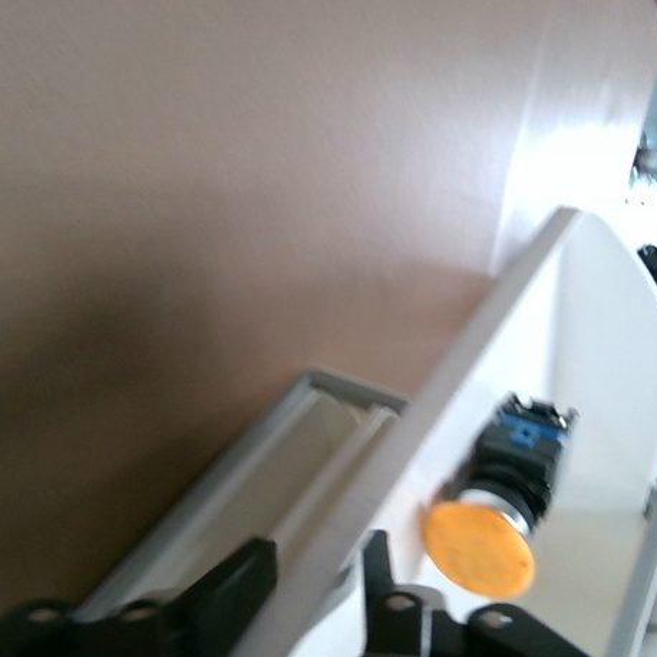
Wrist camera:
button position in the image: x=495, y=501
